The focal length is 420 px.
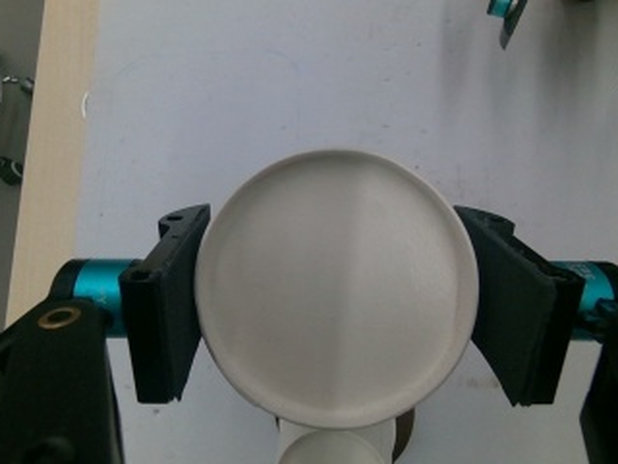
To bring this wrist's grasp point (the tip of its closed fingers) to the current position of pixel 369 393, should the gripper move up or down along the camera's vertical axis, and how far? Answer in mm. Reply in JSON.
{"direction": "down", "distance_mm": 23}

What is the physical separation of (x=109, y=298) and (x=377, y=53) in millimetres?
361

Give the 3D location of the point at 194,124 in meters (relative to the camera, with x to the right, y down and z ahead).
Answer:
(-0.106, -0.098, 0.380)

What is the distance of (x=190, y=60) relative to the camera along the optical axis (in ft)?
1.277

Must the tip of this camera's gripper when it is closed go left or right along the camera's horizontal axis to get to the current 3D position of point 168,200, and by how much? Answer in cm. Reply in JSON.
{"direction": "left", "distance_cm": 13.1}

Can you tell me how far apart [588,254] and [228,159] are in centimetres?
30.4

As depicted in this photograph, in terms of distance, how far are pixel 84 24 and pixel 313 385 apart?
1.557 feet

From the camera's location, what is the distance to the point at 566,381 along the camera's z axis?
0.323 metres

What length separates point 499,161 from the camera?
35.1 cm

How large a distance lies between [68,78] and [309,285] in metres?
0.446

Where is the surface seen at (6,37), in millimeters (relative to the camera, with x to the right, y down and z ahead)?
(-871, -559, 1165)

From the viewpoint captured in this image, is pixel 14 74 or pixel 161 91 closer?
pixel 161 91

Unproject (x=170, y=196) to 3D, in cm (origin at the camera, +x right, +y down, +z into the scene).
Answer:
(-12.4, -3.2, 37.1)

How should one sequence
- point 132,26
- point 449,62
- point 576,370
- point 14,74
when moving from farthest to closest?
point 14,74 → point 132,26 → point 449,62 → point 576,370

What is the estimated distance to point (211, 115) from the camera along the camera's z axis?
0.380m

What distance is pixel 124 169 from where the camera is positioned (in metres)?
0.380

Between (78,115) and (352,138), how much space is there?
272 mm

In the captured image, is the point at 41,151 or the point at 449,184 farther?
the point at 41,151

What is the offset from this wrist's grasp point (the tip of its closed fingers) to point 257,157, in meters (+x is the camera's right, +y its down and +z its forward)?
(-0.051, -0.073, 0.256)

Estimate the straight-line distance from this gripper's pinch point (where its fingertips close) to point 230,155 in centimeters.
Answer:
28.0

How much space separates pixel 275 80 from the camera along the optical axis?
0.379 meters

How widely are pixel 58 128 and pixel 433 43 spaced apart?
1.204 ft

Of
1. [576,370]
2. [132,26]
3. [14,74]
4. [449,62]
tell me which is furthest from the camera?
[14,74]

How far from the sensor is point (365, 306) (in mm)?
78

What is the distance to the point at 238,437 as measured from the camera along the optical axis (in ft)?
1.109

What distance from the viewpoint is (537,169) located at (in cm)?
34.8

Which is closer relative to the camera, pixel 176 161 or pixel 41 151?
pixel 176 161
